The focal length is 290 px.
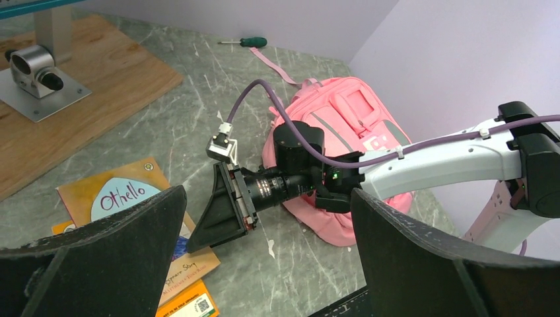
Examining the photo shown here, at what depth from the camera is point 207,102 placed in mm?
616

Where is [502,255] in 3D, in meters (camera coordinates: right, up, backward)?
(0.053, -0.023, -0.067)

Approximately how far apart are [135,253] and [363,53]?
3.581 feet

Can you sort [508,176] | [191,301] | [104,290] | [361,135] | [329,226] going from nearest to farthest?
[104,290], [508,176], [191,301], [329,226], [361,135]

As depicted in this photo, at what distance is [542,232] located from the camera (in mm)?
674

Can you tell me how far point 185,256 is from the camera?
38.7cm

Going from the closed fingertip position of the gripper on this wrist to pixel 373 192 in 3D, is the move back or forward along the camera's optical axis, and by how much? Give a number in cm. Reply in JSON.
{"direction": "forward", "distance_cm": 23.8}

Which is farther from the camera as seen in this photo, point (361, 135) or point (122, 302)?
point (361, 135)

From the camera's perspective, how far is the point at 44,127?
0.413 metres

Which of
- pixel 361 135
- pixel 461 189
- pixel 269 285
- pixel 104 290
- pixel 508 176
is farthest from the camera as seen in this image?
pixel 461 189

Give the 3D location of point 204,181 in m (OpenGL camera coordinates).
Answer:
(-0.132, -0.038, -0.504)

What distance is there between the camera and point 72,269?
6.8 centimetres

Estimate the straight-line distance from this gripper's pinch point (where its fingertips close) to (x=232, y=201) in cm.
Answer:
24.2

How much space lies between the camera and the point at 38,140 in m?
0.400

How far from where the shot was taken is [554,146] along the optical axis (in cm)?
28.1

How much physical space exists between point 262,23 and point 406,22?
46.5 cm

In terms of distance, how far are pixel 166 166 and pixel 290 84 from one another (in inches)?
18.08

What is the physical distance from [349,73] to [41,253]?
3.540 ft

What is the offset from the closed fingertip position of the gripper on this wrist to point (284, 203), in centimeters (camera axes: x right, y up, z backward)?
(1.7, -6.2, -37.5)

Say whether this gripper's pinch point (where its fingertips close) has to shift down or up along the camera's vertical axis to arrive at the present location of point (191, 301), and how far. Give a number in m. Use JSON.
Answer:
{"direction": "down", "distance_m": 0.167}

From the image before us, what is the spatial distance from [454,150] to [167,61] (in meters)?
0.578

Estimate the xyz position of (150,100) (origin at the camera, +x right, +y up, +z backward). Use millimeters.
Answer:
(-244, 113, -539)

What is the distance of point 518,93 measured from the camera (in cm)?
68.5

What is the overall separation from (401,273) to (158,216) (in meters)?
0.093

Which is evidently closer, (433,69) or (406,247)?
(406,247)

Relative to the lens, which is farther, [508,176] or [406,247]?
[508,176]

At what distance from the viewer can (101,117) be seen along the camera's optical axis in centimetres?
46.5
